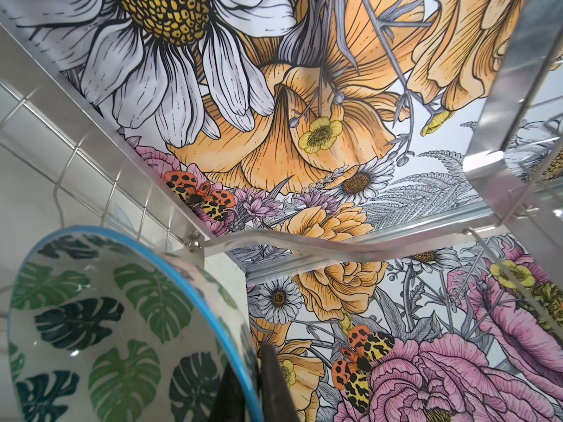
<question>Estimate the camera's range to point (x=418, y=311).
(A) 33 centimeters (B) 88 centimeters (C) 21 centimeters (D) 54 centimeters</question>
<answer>D</answer>
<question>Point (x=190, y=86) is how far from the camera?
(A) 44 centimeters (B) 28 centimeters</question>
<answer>B</answer>
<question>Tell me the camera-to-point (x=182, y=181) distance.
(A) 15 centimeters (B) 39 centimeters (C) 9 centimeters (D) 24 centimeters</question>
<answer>B</answer>
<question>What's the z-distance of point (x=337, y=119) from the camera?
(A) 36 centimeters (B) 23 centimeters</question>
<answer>A</answer>
